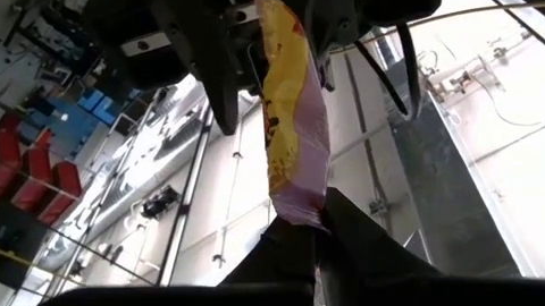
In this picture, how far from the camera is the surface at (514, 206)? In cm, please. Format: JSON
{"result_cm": 216.4}
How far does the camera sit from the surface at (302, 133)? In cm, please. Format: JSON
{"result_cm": 9.2}
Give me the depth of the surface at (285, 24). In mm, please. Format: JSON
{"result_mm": 103}
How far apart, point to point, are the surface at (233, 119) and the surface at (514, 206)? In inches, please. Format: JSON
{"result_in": 98.1}
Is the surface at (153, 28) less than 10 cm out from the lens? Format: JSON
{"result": false}
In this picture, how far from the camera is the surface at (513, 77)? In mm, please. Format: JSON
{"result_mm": 2521}
